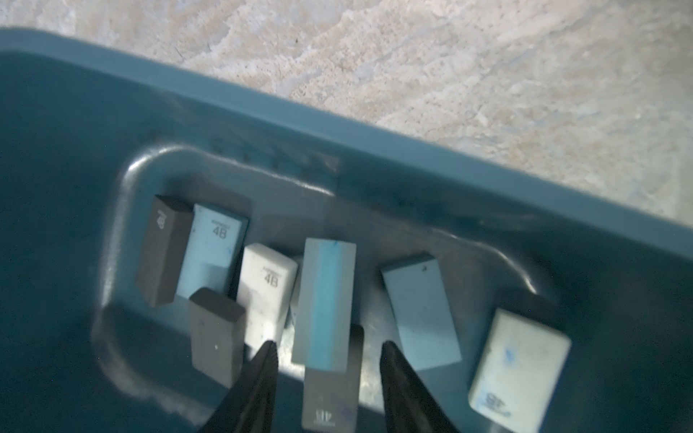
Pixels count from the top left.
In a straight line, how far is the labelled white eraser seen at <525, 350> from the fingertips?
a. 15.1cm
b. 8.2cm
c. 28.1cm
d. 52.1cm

b. 8.2cm

